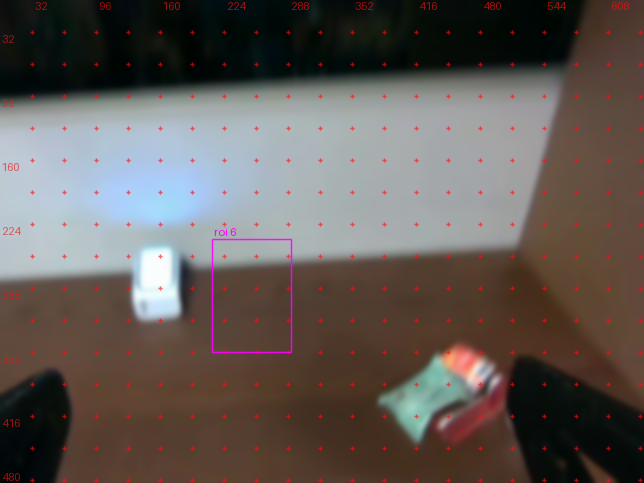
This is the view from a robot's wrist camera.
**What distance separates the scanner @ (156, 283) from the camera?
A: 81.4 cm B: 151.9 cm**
A

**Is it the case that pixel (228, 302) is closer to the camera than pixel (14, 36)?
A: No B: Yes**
A

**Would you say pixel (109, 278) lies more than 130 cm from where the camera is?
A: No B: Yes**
A

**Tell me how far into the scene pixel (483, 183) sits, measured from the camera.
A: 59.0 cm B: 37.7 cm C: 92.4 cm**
C

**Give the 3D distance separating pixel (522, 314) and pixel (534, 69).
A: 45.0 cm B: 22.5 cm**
A

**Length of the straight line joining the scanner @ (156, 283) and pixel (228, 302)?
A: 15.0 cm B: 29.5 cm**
A

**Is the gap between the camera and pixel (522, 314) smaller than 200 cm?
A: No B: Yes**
B

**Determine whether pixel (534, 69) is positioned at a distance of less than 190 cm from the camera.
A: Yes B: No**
A

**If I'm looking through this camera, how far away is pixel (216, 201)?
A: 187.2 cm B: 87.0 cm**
B

